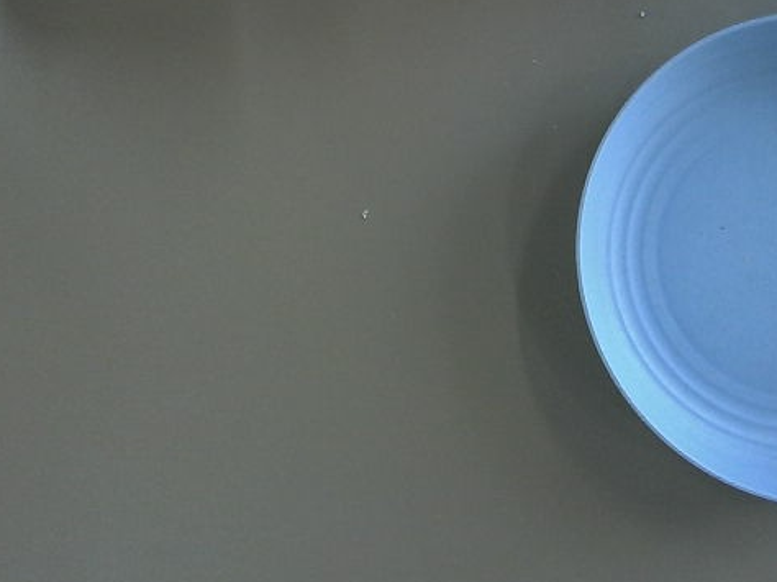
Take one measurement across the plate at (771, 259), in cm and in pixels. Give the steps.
Physical span ≈ 21.5 cm
Opposite edges: (750, 22), (750, 492)
Apparent span = 492 - 22 = 470 px
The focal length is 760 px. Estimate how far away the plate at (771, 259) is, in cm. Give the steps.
Depth = focal length · physical span / apparent span = 760 · 21.5 / 470 = 34.8 cm
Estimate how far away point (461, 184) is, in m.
0.377
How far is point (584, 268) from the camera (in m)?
0.354
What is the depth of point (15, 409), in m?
0.368
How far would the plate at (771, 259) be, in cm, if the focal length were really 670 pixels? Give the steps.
Depth = focal length · physical span / apparent span = 670 · 21.5 / 470 = 30.6 cm
